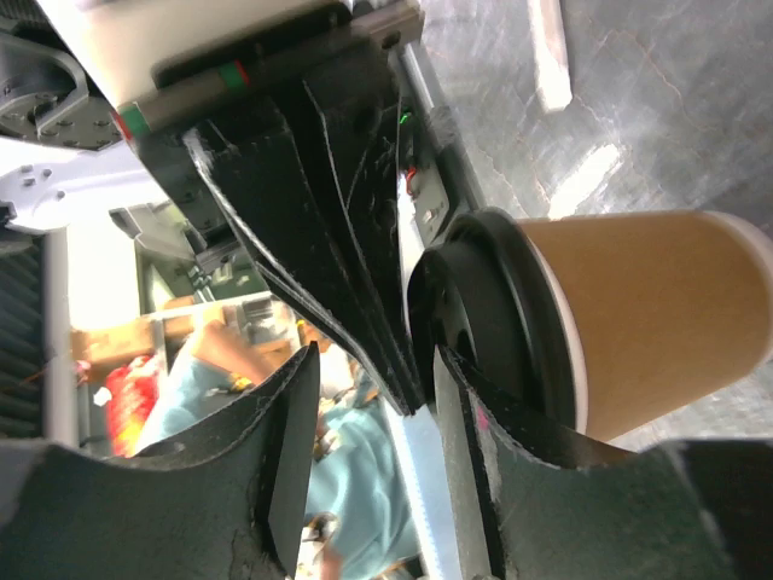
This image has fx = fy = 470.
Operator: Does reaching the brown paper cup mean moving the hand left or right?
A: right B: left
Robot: A: right
